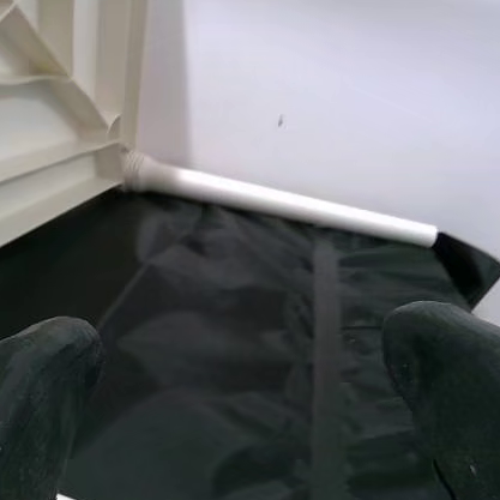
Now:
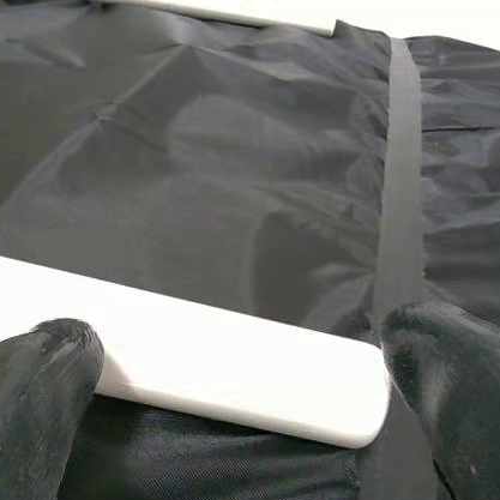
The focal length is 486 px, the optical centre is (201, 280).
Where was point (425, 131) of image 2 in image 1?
[343, 328]
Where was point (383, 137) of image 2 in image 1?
[311, 337]
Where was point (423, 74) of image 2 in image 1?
[341, 262]
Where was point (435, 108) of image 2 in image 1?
[351, 301]
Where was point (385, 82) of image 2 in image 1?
[310, 275]
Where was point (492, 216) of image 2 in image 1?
[396, 420]
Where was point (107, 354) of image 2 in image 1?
out of view
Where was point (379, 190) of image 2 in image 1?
[310, 399]
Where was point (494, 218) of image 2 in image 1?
[397, 423]
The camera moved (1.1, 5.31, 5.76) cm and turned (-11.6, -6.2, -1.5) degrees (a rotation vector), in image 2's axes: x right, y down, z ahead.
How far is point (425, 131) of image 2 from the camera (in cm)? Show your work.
In image 1: (343, 328)
Lens distortion: small
With the camera's turn undone = (343, 328) rotated by (11.6, 6.2, 1.5) degrees = (402, 234)
Parallax in y = 234 - 131 = 103 px
Pixels from centre = 234 - 280 = -46 px
Depth = (focal length * move down - pixels from centre * move ahead) / parallax = (486 * 5.31 - (-46) * 5.76) / 103 = (2580.66 - (-264.96)) / 103 = 2845.62 / 103 = 27.6 cm
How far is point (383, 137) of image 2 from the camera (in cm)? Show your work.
In image 1: (311, 337)
Lens distortion: small
With the camera's turn undone = (311, 337) rotated by (11.6, 6.2, 1.5) degrees = (367, 242)
Parallax in y = 242 - 137 = 105 px
Pixels from centre = 242 - 280 = -38 px
Depth = (focal length * move down - pixels from centre * move ahead) / parallax = (486 * 5.31 - (-38) * 5.76) / 105 = (2580.66 - (-218.88)) / 105 = 2799.54 / 105 = 26.7 cm
